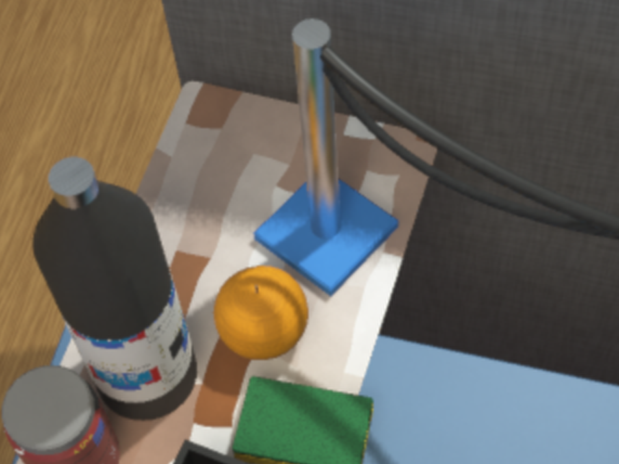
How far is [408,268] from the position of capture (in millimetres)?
1600

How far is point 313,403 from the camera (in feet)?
3.50

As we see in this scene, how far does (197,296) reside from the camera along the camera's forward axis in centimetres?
115.0

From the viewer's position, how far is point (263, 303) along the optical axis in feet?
3.48

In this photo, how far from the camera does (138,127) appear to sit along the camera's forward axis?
209.5 centimetres

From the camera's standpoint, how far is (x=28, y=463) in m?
0.99

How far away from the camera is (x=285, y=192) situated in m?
1.20

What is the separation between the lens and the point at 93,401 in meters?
0.99

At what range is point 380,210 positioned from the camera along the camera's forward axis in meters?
1.17
